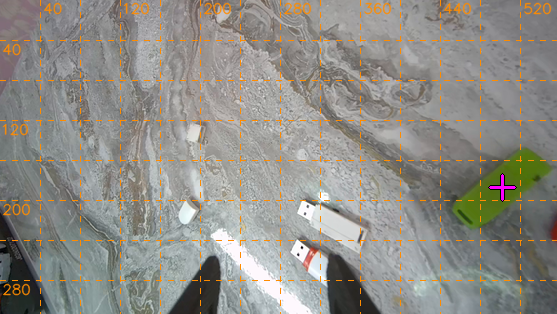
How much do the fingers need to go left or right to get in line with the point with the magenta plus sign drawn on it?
right 14.7 centimeters
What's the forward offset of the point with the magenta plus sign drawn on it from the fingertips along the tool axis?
roughly 6.2 centimeters
